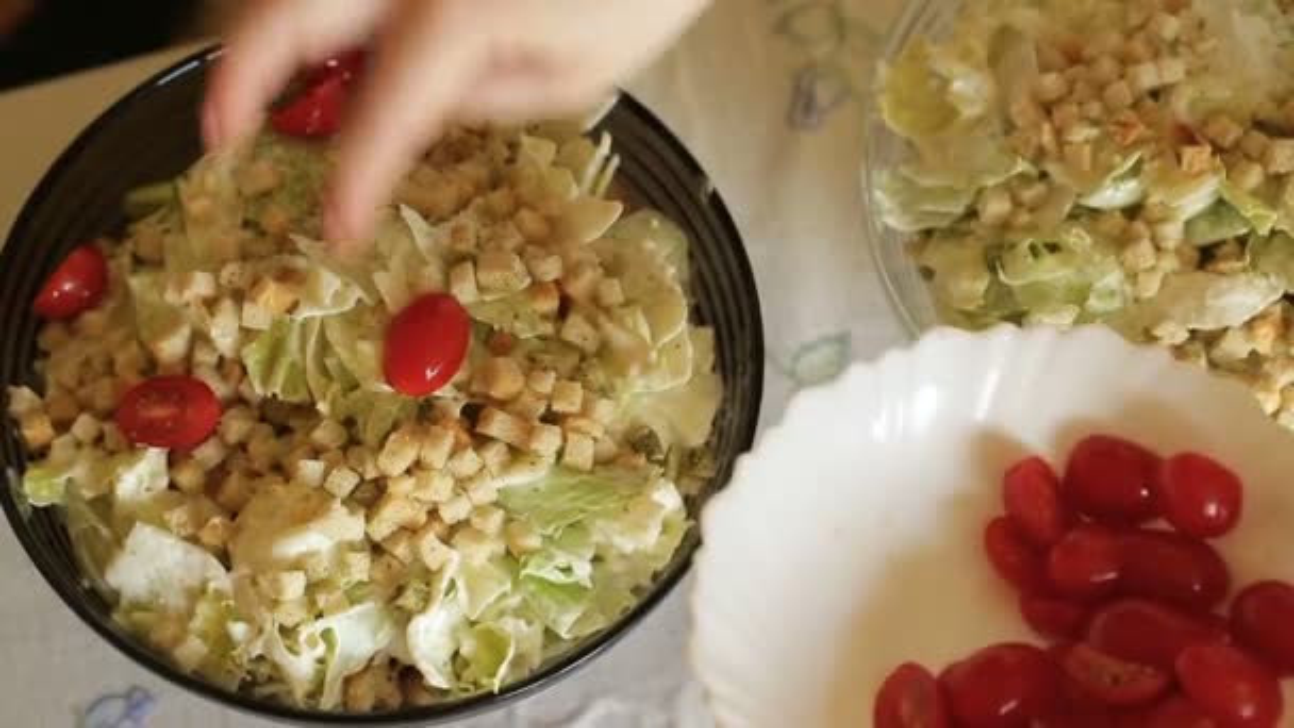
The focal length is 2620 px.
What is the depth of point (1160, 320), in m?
0.855
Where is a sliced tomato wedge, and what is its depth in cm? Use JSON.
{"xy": [169, 414], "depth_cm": 80.5}
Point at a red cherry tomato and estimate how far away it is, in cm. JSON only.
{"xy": [1148, 631], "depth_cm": 75.2}
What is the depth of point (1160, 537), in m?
0.777
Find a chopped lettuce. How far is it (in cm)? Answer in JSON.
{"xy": [1212, 299], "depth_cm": 84.8}
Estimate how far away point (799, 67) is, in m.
0.947
